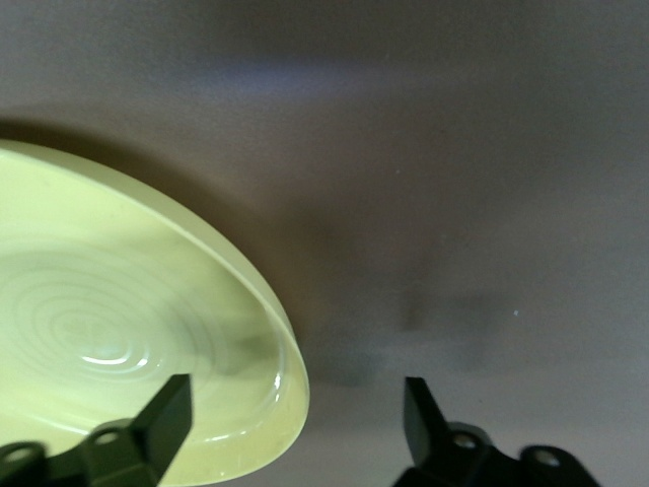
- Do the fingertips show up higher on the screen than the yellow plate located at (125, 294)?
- No
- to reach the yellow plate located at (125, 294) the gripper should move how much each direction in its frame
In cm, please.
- Left 6.5 cm / up 4.3 cm / back 1.3 cm
